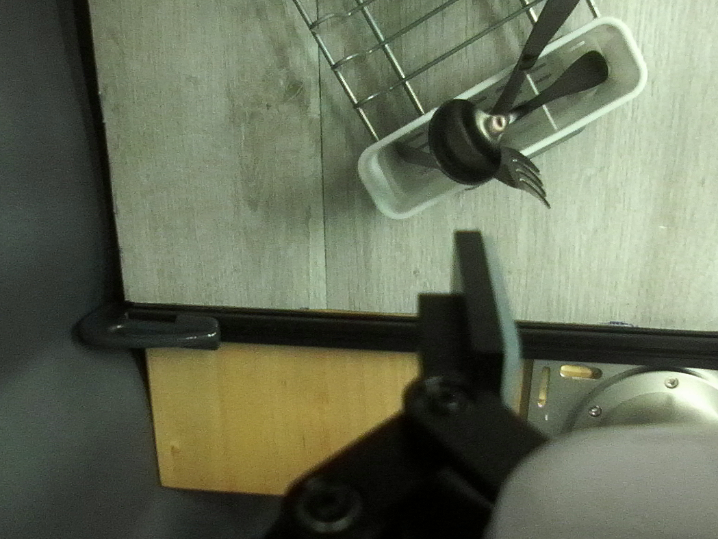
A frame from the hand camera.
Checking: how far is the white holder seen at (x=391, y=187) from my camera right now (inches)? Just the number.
16.7
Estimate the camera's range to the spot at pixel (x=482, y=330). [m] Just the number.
0.113
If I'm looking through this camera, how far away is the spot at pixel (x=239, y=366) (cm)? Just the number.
57.3
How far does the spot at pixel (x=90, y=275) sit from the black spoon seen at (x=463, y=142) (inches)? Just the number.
13.0
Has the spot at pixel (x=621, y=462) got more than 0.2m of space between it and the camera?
no
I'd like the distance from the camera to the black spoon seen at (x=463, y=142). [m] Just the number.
0.345
